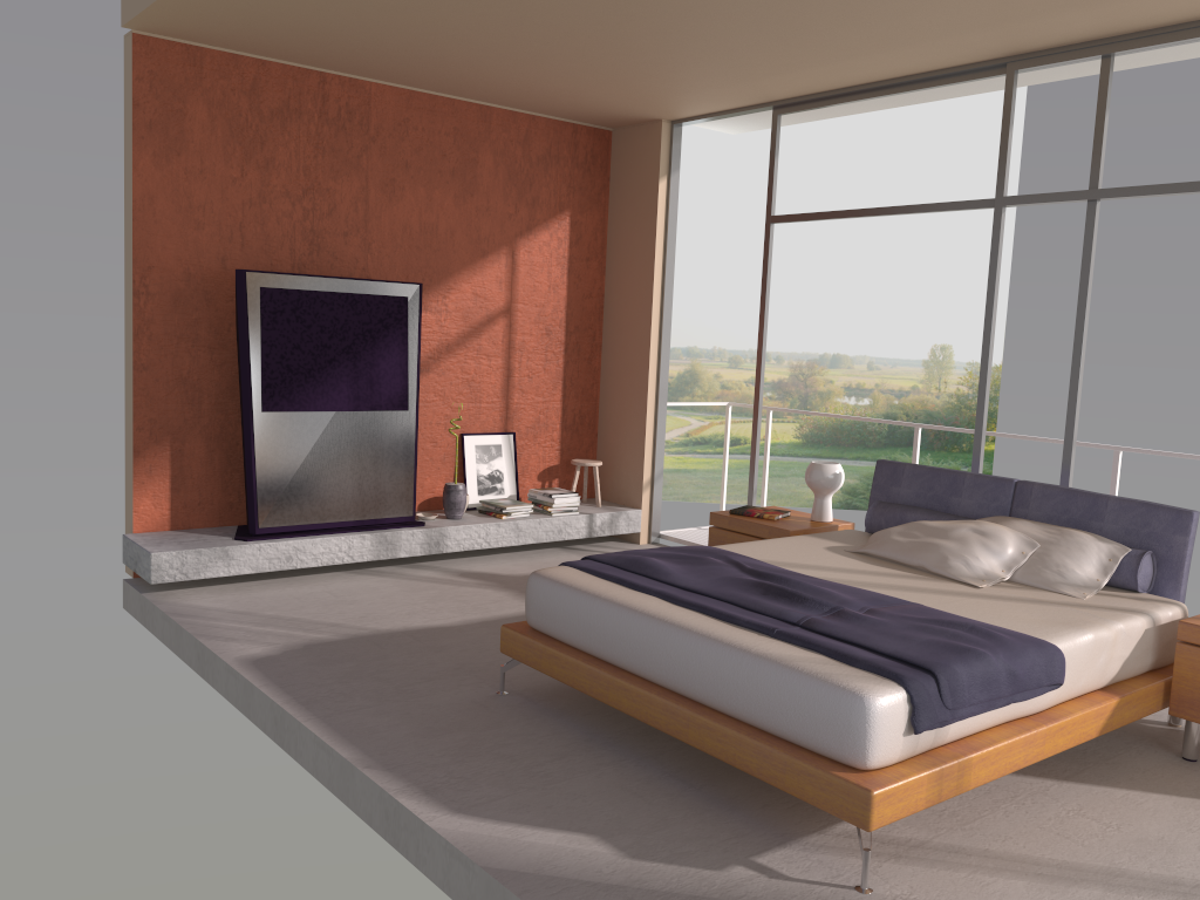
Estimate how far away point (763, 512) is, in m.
6.12
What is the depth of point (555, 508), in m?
7.60
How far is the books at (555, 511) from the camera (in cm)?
763.0
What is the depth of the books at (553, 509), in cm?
763.2
